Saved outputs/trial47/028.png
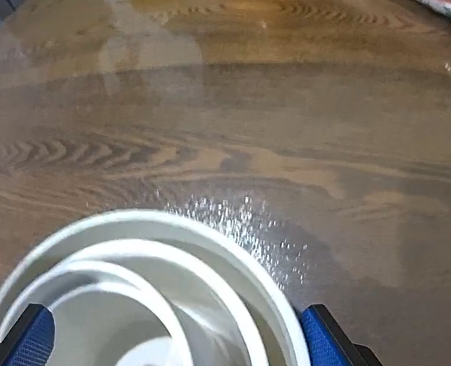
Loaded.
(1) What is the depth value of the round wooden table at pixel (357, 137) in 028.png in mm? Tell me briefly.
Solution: About 196 millimeters from the camera.
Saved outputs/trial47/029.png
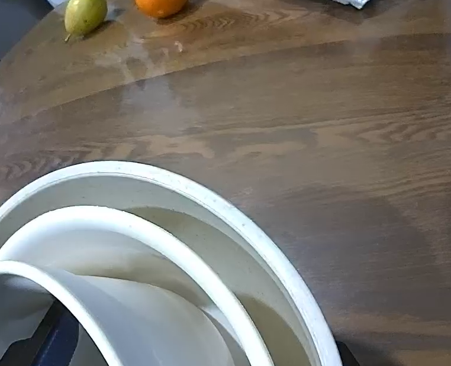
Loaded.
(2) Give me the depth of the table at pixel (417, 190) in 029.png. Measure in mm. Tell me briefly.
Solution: I'd estimate 178 millimeters.
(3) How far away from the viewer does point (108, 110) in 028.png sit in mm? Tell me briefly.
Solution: The camera is 256 millimeters from point (108, 110) in 028.png.
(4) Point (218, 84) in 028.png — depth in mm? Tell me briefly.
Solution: I'd say 241 millimeters.
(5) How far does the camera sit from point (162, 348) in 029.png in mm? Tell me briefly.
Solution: Its depth is about 72 millimeters.
